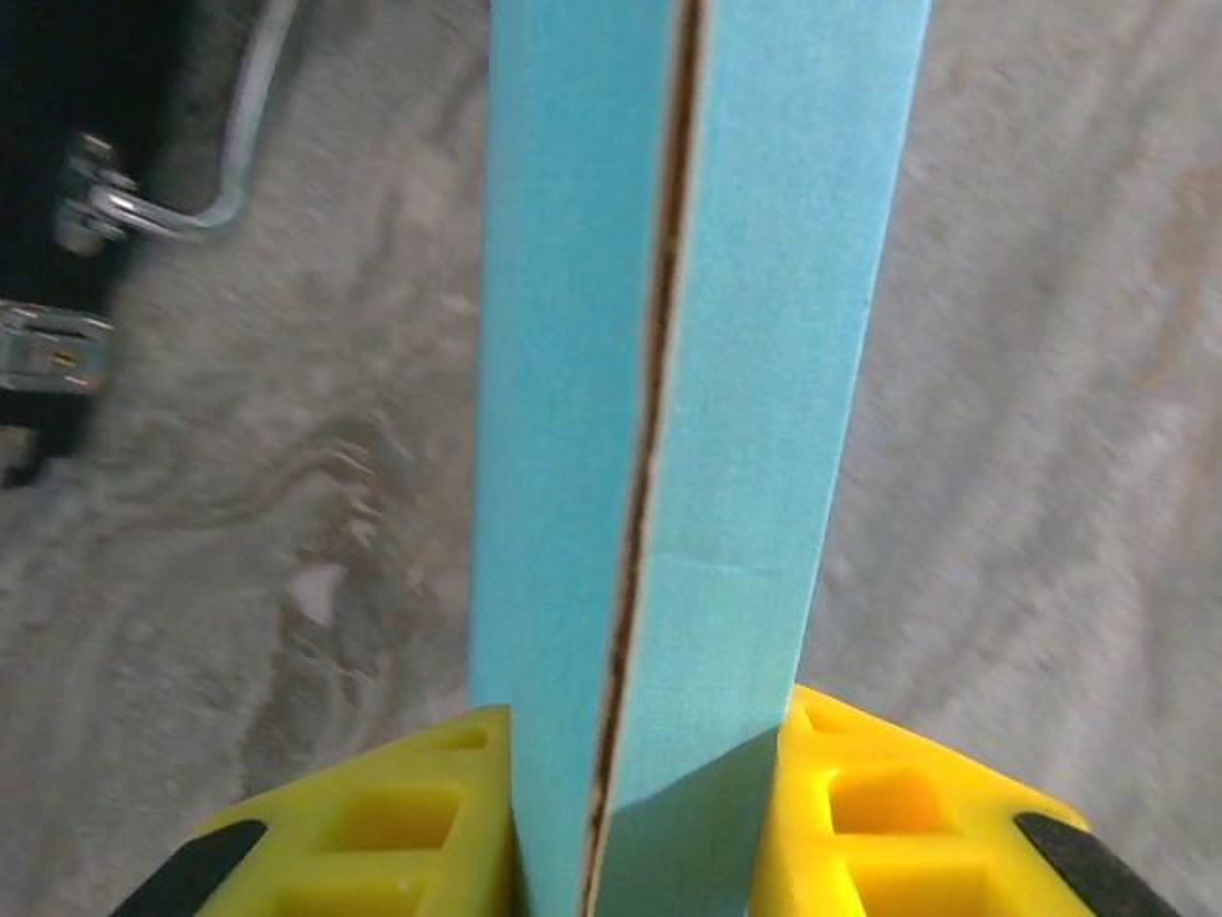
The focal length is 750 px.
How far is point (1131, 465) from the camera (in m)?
0.184
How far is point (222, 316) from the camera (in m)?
0.248
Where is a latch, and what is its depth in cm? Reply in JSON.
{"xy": [48, 344], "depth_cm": 22.5}
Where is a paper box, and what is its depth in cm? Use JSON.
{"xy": [669, 383], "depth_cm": 5.9}
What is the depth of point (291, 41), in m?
0.235
